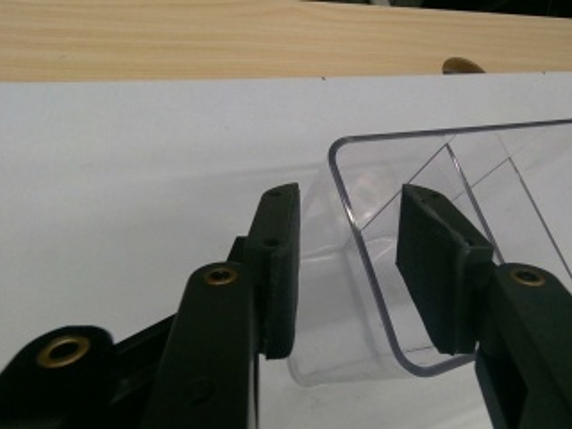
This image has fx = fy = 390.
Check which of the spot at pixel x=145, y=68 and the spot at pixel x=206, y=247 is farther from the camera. the spot at pixel x=145, y=68
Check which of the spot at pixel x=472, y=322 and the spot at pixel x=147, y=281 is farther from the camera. the spot at pixel x=147, y=281
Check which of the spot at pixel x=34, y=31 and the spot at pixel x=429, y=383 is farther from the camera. the spot at pixel x=34, y=31
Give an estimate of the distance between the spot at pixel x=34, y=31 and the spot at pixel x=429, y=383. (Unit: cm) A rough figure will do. 29 cm
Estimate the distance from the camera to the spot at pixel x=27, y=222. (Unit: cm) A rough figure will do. 18 cm
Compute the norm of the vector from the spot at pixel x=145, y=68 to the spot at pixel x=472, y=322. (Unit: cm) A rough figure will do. 24 cm
